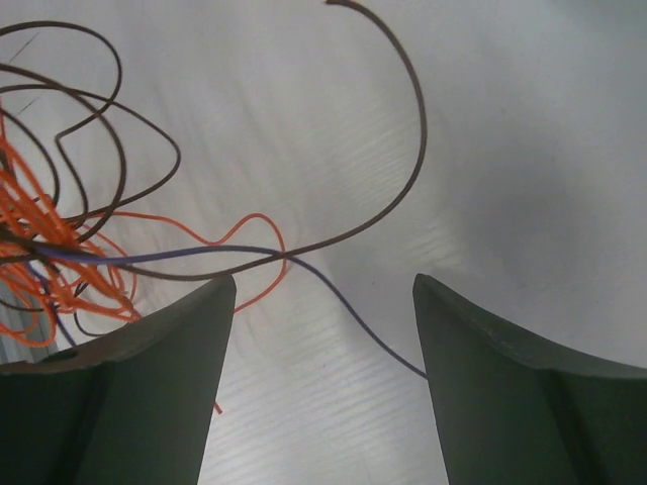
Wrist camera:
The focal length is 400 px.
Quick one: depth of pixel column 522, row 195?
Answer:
17.5 centimetres
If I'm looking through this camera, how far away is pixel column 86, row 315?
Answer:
25.3 centimetres
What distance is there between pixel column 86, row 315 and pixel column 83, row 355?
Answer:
20.7 centimetres
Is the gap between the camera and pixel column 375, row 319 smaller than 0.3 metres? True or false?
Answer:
true
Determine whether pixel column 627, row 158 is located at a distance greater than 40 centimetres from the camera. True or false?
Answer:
false
